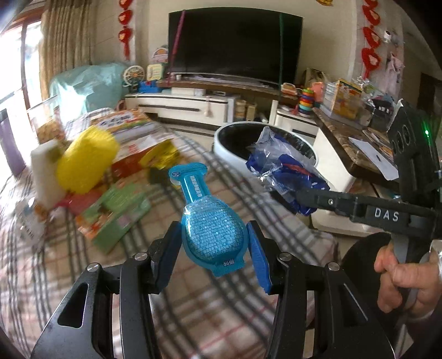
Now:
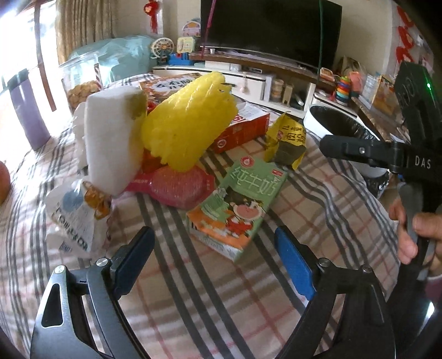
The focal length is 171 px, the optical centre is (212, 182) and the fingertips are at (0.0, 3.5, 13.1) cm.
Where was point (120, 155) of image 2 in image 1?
[49, 184]
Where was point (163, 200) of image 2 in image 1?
[73, 212]
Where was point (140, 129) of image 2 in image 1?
[57, 169]
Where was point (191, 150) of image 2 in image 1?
[86, 181]
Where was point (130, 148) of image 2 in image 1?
[55, 179]
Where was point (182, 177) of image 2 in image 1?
[85, 198]
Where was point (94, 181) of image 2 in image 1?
[39, 199]
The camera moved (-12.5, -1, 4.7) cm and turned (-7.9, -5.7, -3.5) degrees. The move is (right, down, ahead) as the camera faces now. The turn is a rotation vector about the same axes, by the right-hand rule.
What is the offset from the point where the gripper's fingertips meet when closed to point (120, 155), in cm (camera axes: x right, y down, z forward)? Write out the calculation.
Match in image 1: (49, 184)
Lens distortion: too large to triangulate
Depth by eye ≈ 11.1 cm
Right of the camera ≈ -6.7 cm
Down from the camera ≈ -1.9 cm
From the fingertips = (right, down, depth) - fingertips = (-6.7, -1.9, 11.1) - (0.0, 3.5, 13.1) = (-6.7, -5.4, -2.0) cm
Between the fingers? no
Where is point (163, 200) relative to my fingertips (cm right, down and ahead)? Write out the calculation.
Match in image 1: (73, 212)
Lens distortion: too large to triangulate
Depth by eye ≈ 14.5 cm
Right of the camera ≈ -4.3 cm
Down from the camera ≈ 1.6 cm
From the fingertips = (right, down, depth) - fingertips = (-4.3, 1.6, 14.5) - (0.0, 3.5, 13.1) = (-4.3, -1.9, 1.4) cm
Between the fingers? no
